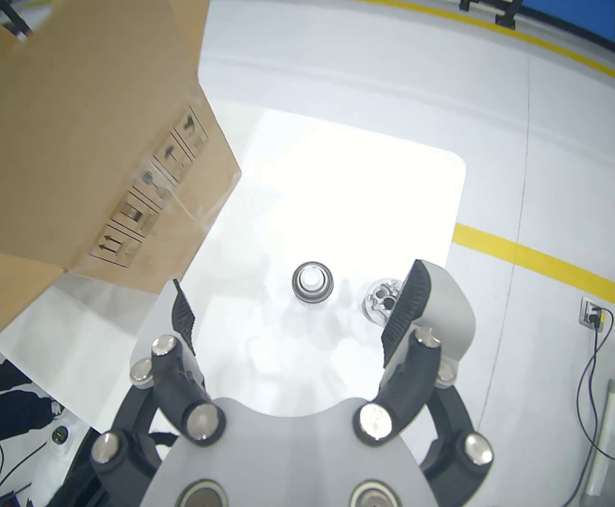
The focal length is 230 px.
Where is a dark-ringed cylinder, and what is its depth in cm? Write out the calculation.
Position in the image: (312, 281)
Edges: (291, 282), (333, 282)
Apparent size = 333 - 291 = 42 px
Actual size ≈ 4.2 cm
Depth = focal length · actual size / apparent size = 230 · 4.2 / 42 = 23.0 cm
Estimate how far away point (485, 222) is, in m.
0.958
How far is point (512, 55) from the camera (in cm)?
124.8
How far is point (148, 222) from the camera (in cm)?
25.1
